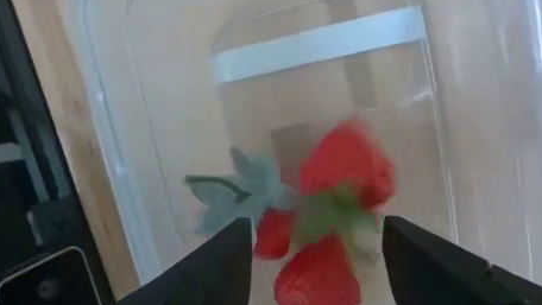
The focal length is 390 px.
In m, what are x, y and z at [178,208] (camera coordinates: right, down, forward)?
(-0.040, 0.024, 0.169)

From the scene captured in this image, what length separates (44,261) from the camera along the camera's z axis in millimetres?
150

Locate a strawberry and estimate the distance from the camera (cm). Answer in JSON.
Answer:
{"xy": [319, 279], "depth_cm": 13.4}

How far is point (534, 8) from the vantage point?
0.424 feet

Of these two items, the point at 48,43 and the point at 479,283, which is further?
the point at 48,43

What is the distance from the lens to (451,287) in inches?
2.71

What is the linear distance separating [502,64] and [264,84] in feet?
0.283

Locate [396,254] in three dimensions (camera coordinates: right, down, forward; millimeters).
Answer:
(31, 25, 93)

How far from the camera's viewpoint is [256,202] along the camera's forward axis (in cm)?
15.1

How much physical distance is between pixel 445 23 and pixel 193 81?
97 mm

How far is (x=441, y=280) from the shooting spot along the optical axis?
7.2cm

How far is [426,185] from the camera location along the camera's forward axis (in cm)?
14.6

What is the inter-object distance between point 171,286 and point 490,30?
5.23 inches

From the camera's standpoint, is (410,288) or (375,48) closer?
(410,288)

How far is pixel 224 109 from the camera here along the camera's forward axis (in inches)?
6.21

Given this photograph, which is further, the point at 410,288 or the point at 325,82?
the point at 325,82

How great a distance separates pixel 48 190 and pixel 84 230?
25mm

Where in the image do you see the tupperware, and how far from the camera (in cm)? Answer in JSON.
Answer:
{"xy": [495, 127], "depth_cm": 13.8}

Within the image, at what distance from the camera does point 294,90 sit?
151 millimetres
